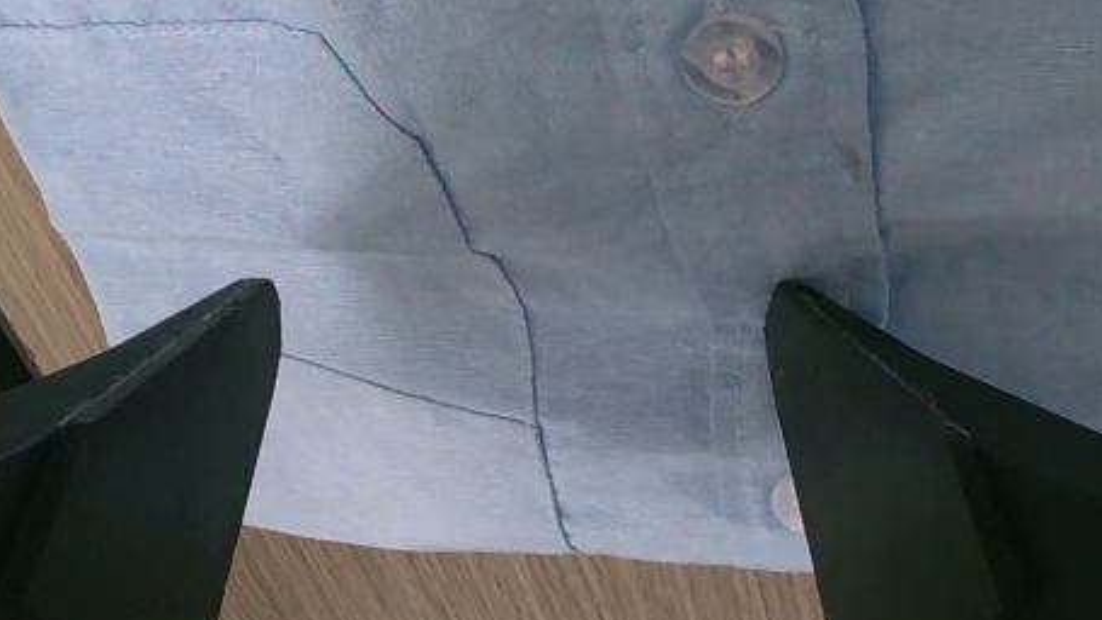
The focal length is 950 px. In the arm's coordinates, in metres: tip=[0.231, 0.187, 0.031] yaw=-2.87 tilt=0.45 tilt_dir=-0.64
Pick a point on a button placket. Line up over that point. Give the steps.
Button placket: at (732, 54)
Going straight down, the gripper lands at: (539, 265)
Offset right in the picture ≈ 0.027 m
Offset up in the picture ≈ 0.041 m
Picture right, in the arm's axes = (cos(yaw), sin(yaw)) = (cos(-2.87), sin(-2.87)) = (-0.963, -0.268)
Picture up, in the arm's axes = (-sin(yaw), cos(yaw)) = (0.268, -0.963)
Move = offset right × picture right + offset up × picture up = 0.027 × (-0.963, -0.268) + 0.041 × (0.268, -0.963) = (-0.015, -0.047) m
Goal = tip + move = (0.231, 0.187) + (-0.015, -0.047) = (0.216, 0.140) m
Length of the move = √((-0.015)² + (-0.047)²) = 0.049 m
Lined up before the move (within 0.02 m)? 0.049 ≥ 0.02, so no
